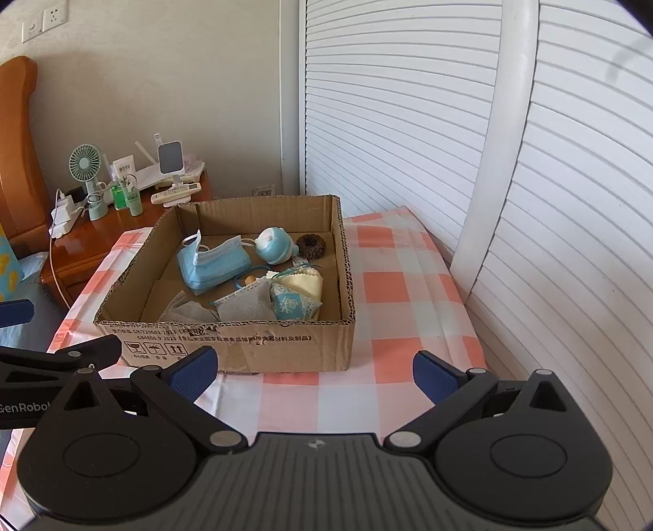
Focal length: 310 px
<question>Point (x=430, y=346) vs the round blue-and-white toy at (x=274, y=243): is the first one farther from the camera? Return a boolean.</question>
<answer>false</answer>
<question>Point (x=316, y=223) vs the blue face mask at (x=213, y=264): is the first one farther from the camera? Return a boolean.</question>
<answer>true</answer>
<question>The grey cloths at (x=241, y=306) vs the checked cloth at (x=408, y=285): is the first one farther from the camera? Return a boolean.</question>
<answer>false</answer>
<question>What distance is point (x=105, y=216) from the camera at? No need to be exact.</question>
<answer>approx. 66 cm</answer>
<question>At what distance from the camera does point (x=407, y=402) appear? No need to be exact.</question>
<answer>approx. 26 cm</answer>
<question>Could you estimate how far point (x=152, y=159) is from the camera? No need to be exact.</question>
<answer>approx. 78 cm</answer>
